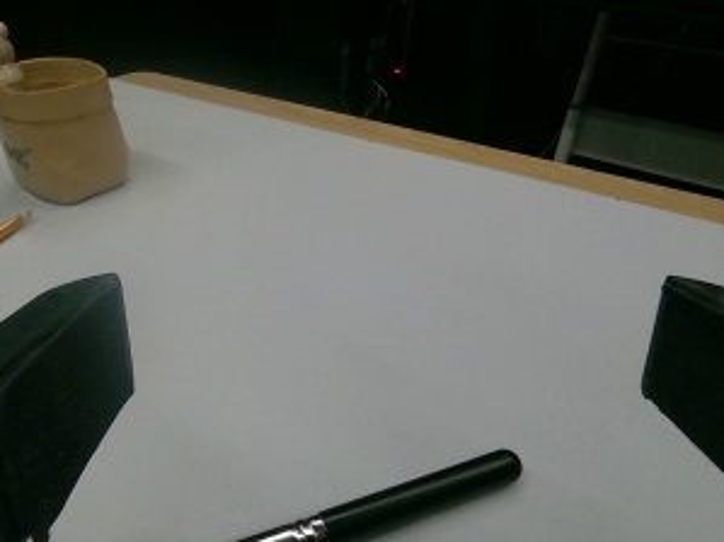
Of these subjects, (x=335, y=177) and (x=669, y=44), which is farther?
(x=669, y=44)

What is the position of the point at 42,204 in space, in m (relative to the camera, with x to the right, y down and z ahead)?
(-0.213, -0.044, 0.339)

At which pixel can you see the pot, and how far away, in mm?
(59,129), 311 mm

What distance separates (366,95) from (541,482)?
6.245 ft

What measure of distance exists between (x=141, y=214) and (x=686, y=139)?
154.7cm

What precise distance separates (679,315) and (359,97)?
1931mm

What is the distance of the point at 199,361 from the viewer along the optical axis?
229mm

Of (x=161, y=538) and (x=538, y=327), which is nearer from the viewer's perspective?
(x=161, y=538)

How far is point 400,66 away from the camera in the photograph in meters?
1.97

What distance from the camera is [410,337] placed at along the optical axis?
0.819ft

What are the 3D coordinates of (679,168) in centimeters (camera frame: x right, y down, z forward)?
(87.8, -28.5, 149.2)

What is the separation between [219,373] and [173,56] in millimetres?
1269

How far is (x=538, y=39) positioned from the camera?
157.6cm

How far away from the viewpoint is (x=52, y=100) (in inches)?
11.84

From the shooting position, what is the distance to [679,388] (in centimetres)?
8.5

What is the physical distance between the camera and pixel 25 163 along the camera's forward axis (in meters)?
0.32

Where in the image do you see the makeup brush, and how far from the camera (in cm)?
[371, 514], 16.4 cm

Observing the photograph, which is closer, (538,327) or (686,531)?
(686,531)

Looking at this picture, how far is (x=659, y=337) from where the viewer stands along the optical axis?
88mm
